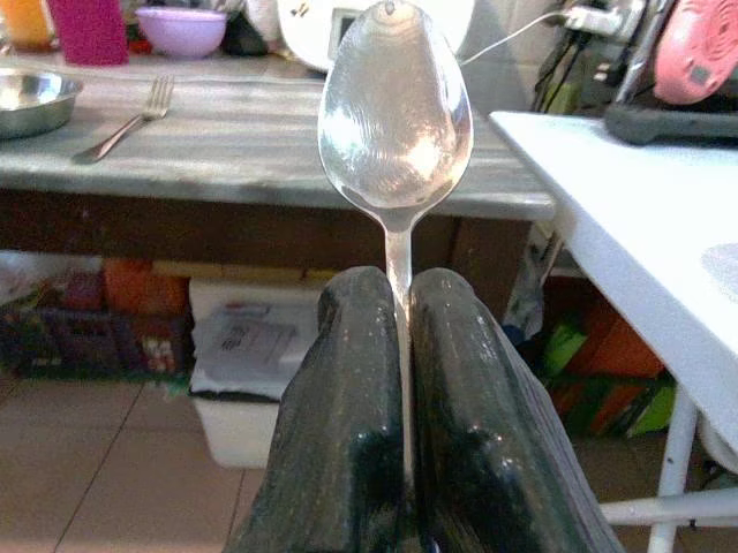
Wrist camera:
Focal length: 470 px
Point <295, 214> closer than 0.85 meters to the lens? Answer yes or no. Yes
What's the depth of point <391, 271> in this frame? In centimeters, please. 11.2 centimeters
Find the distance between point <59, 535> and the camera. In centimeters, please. 81.7 centimeters
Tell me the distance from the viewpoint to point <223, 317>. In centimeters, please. 90.3 centimeters
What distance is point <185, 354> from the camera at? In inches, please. 42.1 inches
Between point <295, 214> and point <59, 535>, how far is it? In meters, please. 0.835 meters
